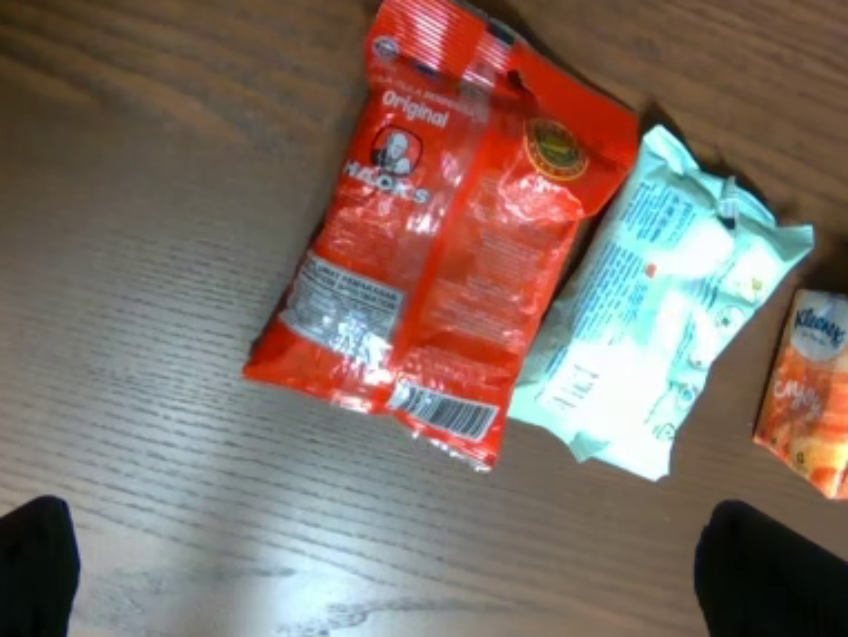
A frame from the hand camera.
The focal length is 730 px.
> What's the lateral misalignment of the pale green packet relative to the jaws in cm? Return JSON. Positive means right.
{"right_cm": 12.0}
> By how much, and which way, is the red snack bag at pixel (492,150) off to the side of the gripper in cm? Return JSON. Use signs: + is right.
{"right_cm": 4.1}
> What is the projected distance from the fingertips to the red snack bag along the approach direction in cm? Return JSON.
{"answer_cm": 18.4}
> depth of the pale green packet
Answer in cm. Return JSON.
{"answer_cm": 28.4}
